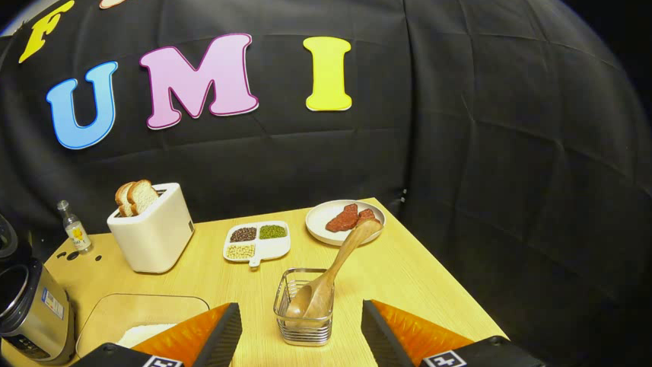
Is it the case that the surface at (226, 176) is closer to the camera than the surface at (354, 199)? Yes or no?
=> yes
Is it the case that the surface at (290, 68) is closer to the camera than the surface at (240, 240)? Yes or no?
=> no
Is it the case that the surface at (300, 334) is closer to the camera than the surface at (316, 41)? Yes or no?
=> yes
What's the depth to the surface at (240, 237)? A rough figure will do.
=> 55 centimetres
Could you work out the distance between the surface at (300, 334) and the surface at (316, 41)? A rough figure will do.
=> 89 centimetres
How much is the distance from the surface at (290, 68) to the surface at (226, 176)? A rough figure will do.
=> 44 centimetres
